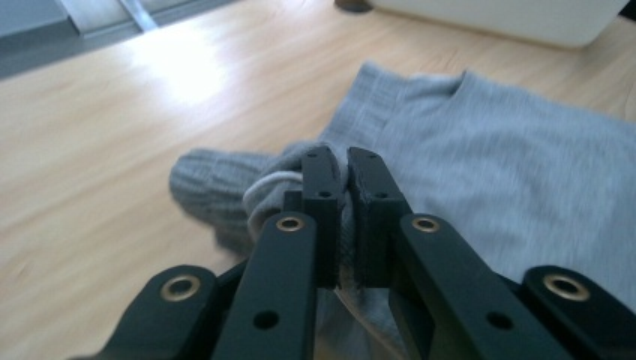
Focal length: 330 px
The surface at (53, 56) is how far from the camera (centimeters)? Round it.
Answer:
Approximately 131 cm
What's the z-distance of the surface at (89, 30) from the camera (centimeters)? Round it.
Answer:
Approximately 142 cm
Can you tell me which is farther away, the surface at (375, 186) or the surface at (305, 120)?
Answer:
The surface at (305, 120)
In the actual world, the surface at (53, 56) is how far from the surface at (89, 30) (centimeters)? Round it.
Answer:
Approximately 20 cm
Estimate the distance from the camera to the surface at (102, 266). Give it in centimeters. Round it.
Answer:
Approximately 20 cm
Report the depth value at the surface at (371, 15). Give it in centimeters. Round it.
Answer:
Approximately 38 cm
